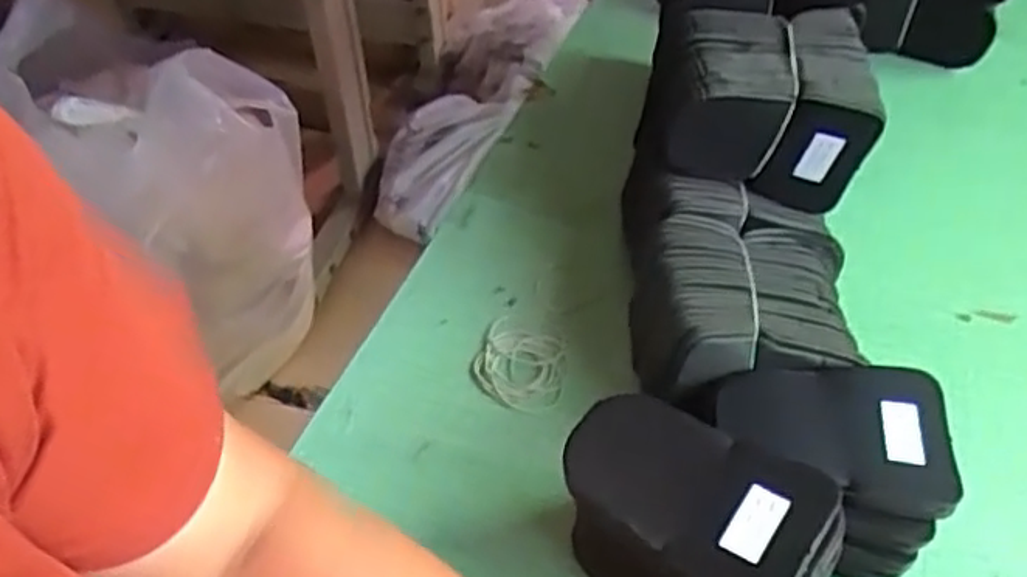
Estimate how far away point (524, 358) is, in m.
0.660
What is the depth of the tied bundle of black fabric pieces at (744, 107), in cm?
66.4
